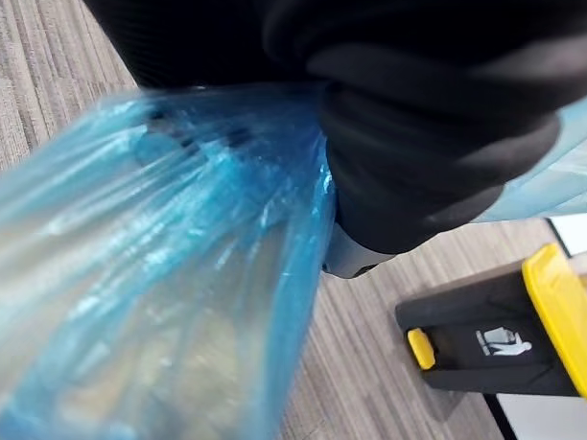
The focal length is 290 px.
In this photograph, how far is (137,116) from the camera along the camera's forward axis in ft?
0.386

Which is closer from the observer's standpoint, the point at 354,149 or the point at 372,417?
the point at 354,149

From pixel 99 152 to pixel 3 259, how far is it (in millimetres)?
84

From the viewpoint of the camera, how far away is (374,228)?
8.1 centimetres

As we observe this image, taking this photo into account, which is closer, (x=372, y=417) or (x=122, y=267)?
(x=122, y=267)

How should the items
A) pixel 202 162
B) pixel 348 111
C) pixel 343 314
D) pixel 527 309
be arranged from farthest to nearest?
pixel 343 314
pixel 527 309
pixel 202 162
pixel 348 111

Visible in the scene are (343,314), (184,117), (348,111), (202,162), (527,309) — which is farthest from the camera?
(343,314)

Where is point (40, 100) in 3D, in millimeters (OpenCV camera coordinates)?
(-531, -252, 624)

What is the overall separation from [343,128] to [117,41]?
0.057 m

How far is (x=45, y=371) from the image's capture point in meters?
0.135

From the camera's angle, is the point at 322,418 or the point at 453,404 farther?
the point at 453,404

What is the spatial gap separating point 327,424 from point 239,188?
2.620ft

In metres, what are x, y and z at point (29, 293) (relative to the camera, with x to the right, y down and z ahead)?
(-0.129, 0.036, 0.143)

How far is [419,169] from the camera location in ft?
0.182

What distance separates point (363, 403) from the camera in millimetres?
790

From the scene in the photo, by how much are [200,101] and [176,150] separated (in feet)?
0.125

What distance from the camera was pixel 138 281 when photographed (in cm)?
12.9

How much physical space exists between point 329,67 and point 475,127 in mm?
27

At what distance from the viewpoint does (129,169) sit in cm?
13.3

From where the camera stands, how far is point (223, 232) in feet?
0.403

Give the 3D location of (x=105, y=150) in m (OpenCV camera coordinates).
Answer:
(-0.084, -0.031, 0.133)

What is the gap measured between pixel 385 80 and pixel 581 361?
39.43 inches

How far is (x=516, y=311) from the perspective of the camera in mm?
705
